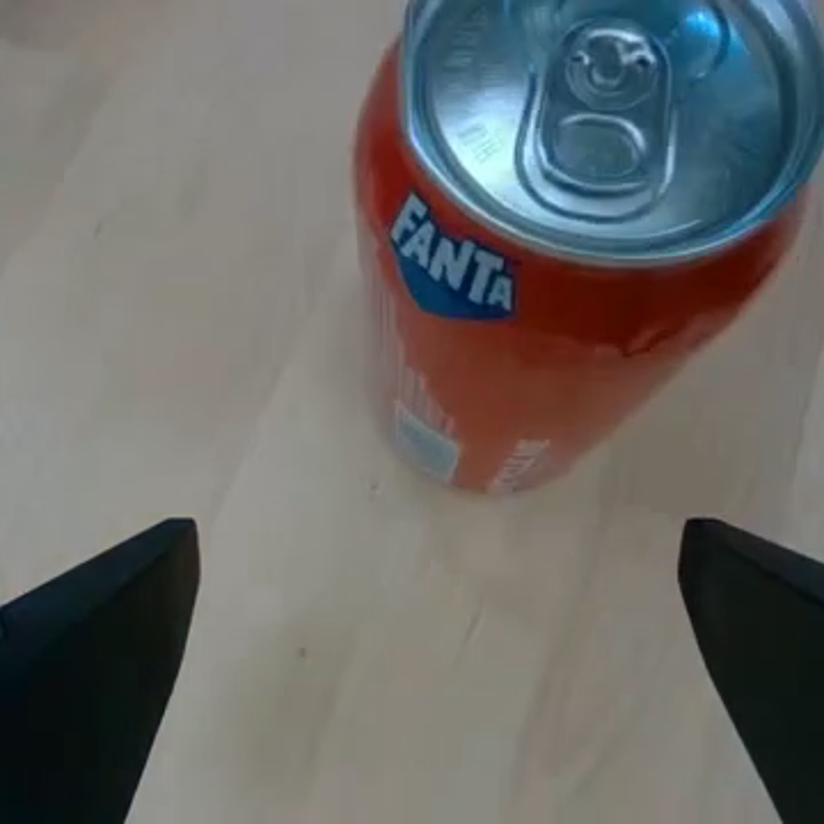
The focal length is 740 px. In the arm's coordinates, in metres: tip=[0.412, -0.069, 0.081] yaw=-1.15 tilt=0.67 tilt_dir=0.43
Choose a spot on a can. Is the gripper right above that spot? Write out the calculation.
Can: pixel (593, 133)
Spot straight below the gripper: (405, 601)
Error right in the picture ≈ 0.019 m
Error up in the picture ≈ 0.046 m
Picture right, in the arm's axes = (cos(yaw), sin(yaw)) = (cos(-1.15), sin(-1.15)) = (0.408, -0.913)
Picture up, in the arm's axes = (-sin(yaw), cos(yaw)) = (0.913, 0.408)
Move = error right * picture right + error up * picture up = 0.019 * (0.408, -0.913) + 0.046 * (0.913, 0.408) = (0.050, 0.001) m
Goal = tip + move = (0.412, -0.069) + (0.050, 0.001) = (0.462, -0.068) m
Distance to move = sqrt(0.050^2 + 0.001^2) = 0.050 m
Lined up (within 0.02 m)? 0.050 >= 0.02, so no
